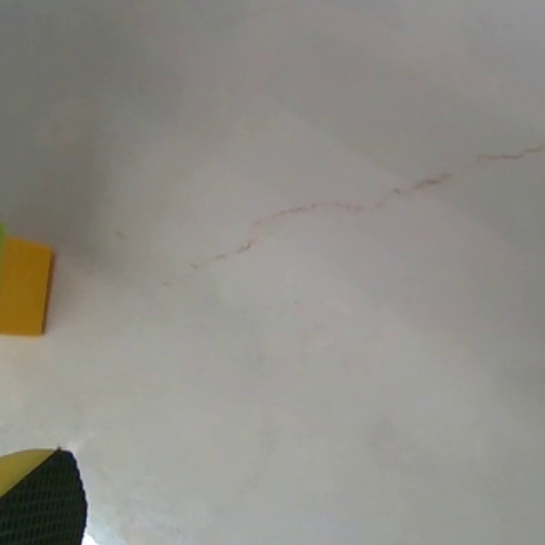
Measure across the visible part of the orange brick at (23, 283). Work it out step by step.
True size ≈ 3.1 cm
Endpoints: (17, 334), (29, 241)
Size in the image = √((29 - 17)² + (334 - 241)²) = 94 px
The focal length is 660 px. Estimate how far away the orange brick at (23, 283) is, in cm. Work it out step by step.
Distance from the camera = focal length × true size / size in the image = 660 × 3.1 / 94 = 21.8 cm
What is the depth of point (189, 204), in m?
0.22
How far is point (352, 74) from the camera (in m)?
0.22
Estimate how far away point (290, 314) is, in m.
0.20
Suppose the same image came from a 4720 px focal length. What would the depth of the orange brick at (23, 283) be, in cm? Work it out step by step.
Distance from the camera = focal length × true size / size in the image = 4720 × 3.1 / 94 = 155.7 cm
